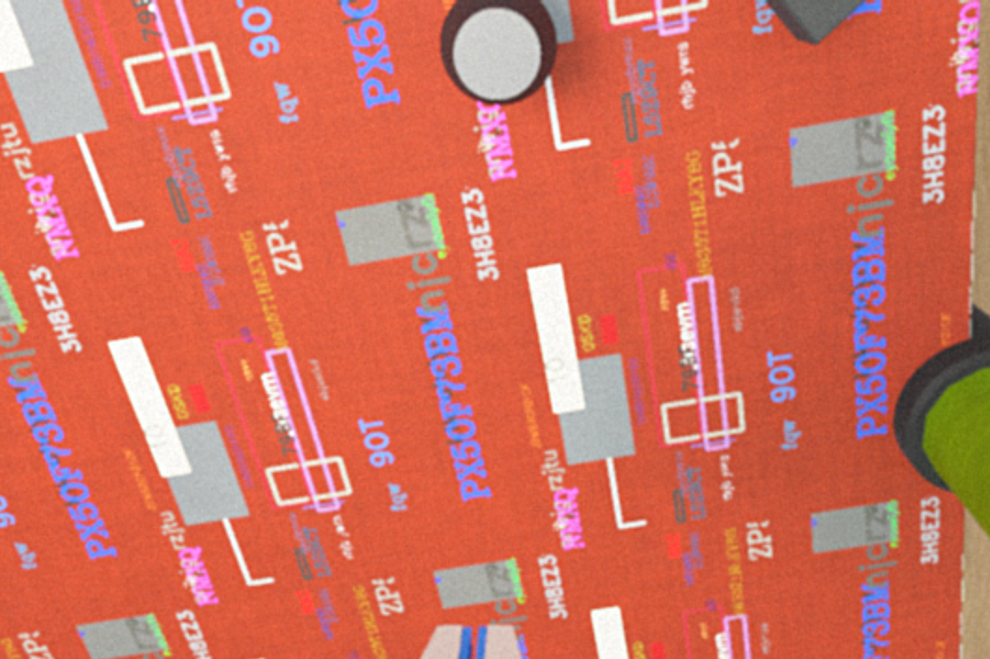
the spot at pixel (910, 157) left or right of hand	right
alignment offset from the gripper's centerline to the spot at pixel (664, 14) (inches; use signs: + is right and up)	[2.7, 4.5]
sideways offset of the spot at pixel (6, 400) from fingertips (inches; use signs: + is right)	-11.0
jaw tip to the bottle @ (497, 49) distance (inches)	8.7
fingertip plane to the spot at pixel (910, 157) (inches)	12.7
